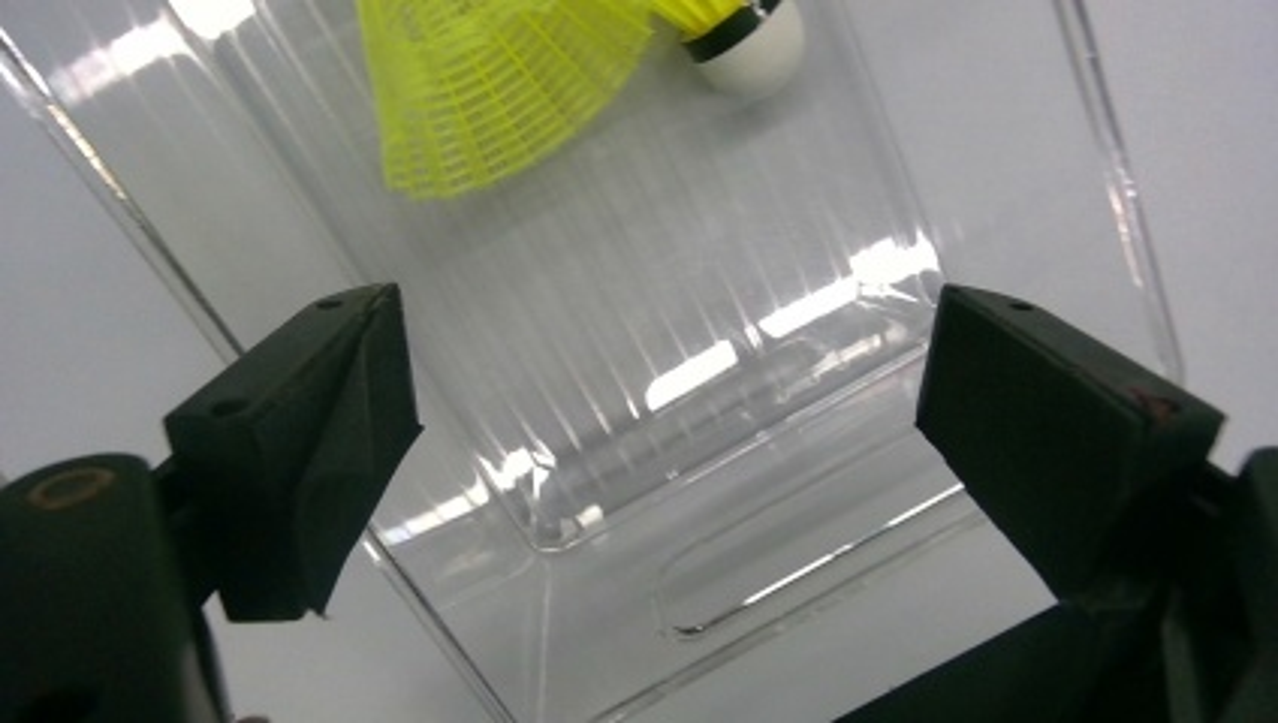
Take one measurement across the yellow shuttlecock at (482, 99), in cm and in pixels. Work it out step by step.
Actual span: about 5.8 cm
Edges: (375, 99), (610, 99)
Span in the image = 610 - 375 = 235 px
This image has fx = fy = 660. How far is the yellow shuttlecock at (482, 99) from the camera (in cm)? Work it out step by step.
Depth = focal length * actual span / span in the image = 660 * 5.8 / 235 = 16.3 cm
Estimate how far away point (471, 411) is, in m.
0.193
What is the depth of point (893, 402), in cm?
21.2
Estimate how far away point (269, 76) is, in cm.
16.3
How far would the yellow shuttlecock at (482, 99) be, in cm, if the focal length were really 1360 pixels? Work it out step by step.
Depth = focal length * actual span / span in the image = 1360 * 5.8 / 235 = 33.6 cm
